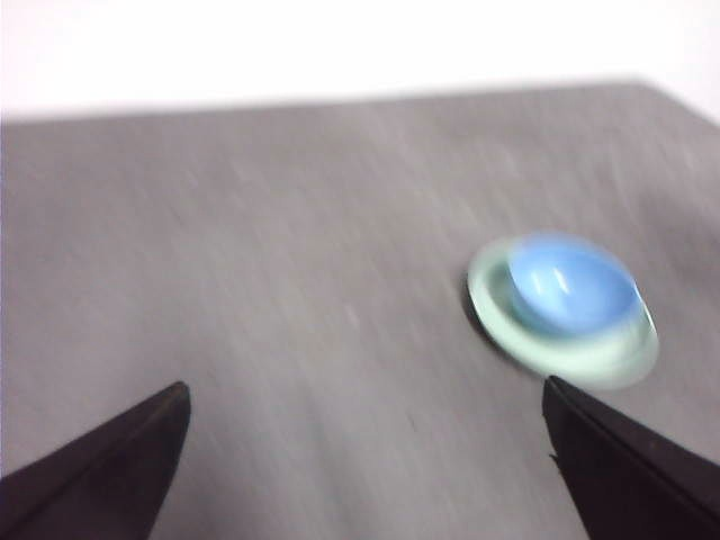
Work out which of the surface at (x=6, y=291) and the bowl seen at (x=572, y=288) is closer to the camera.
surface at (x=6, y=291)
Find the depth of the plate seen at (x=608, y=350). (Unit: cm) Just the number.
54.1
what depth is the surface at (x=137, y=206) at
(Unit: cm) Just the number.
60.1
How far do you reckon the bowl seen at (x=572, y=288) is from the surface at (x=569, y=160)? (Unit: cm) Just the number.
32.7
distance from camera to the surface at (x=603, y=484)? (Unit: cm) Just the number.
9.6
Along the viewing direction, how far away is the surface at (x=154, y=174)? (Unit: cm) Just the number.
64.8
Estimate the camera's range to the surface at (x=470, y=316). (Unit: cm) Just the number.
55.0
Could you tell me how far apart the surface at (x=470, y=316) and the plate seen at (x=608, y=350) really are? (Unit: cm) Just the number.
14.6
